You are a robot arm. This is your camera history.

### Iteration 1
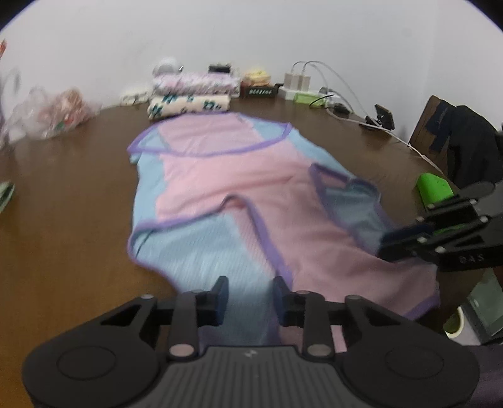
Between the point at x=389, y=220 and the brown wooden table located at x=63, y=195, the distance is 428 millimeters.
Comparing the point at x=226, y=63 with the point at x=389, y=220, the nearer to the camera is the point at x=389, y=220.
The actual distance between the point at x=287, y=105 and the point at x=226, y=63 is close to 258 millimeters.

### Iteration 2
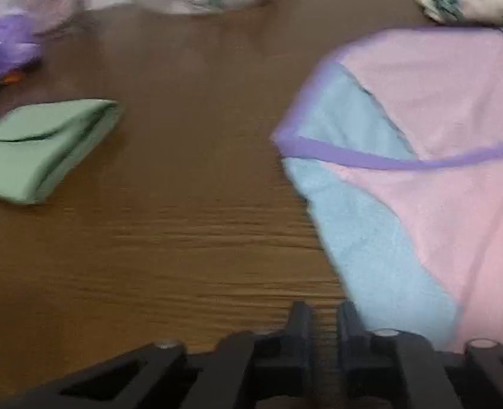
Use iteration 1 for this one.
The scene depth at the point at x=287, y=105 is 597 millimeters.
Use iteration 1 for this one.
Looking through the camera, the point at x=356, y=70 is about 743 millimeters away.

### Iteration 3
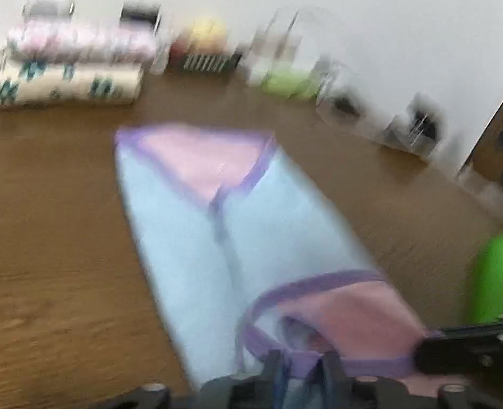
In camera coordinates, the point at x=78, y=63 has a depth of 399 millimeters.

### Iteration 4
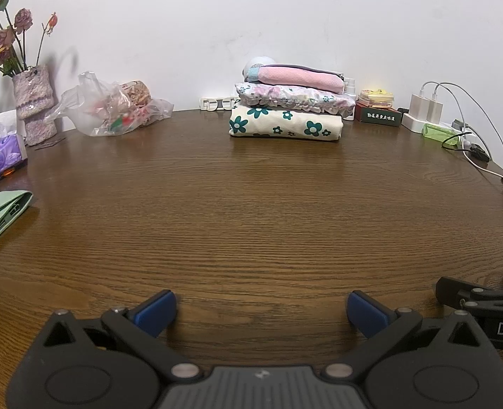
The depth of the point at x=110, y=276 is 169 millimeters.
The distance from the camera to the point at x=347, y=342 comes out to 125 millimeters.
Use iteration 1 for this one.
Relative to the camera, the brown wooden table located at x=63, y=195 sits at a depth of 236 millimeters.
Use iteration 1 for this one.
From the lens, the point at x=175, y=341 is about 62 millimeters away.
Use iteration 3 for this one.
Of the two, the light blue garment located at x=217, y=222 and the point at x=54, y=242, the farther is the light blue garment located at x=217, y=222.
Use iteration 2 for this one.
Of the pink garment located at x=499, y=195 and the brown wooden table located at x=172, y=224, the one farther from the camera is the brown wooden table.
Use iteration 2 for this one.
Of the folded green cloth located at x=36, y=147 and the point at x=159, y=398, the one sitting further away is the folded green cloth located at x=36, y=147.
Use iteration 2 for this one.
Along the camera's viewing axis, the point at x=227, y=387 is 77 millimeters out.
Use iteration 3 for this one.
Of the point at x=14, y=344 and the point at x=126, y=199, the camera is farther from the point at x=126, y=199.
